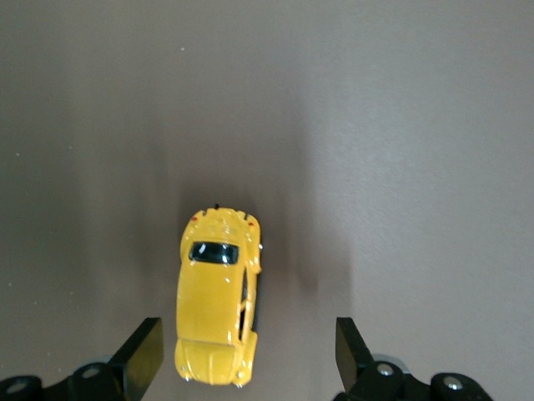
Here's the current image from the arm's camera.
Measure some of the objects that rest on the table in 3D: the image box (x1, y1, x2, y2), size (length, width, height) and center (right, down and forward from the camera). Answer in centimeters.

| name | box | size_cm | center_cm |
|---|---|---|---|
| yellow toy car | [175, 206, 262, 388] | [10.0, 4.5, 3.6] | [-2.8, 5.6, 18.5] |

